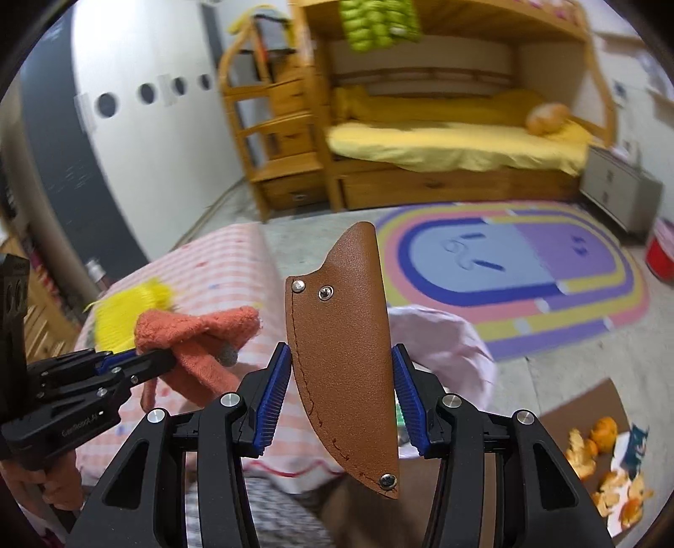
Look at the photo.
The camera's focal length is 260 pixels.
So how far away from us is the surface at (488, 403) in this picture?
=> 28.9 cm
Distance of the surface at (456, 260) relative to the surface at (393, 134)?
=> 71.3 cm
Work out whether the surface at (438, 226) or the surface at (464, 81) is the more distant one.
=> The surface at (464, 81)
What is the depth value of the surface at (393, 134)?
=> 112.1 cm
What distance is the surface at (208, 226) from the camera at?
=> 165.6 cm
How far does the camera sit from the surface at (149, 206)?
=> 117.8 cm
50 cm — is the surface at (456, 260) closer than that to the camera? (Y/N)
=> N
